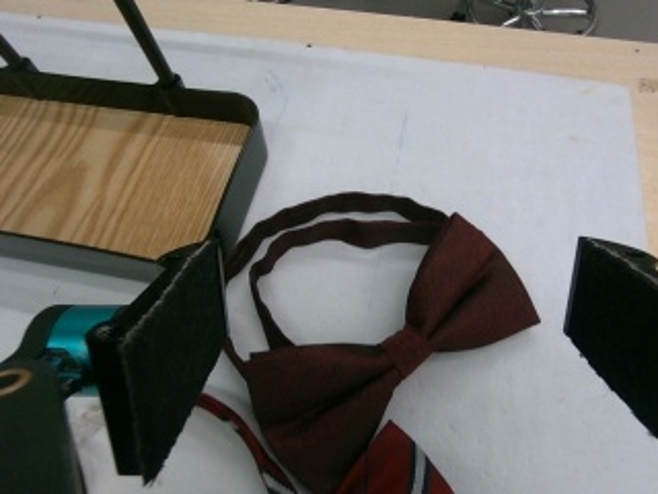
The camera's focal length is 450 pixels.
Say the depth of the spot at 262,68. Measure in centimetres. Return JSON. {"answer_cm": 28.1}
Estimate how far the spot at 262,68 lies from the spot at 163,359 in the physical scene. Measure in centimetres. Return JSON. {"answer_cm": 24.5}
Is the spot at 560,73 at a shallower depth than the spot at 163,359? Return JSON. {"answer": false}
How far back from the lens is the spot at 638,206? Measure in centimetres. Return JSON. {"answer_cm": 21.2}
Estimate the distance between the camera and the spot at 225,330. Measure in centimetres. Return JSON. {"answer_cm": 10.0}
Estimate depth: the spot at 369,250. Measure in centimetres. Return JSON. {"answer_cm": 21.1}
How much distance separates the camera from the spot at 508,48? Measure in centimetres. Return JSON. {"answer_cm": 30.5}
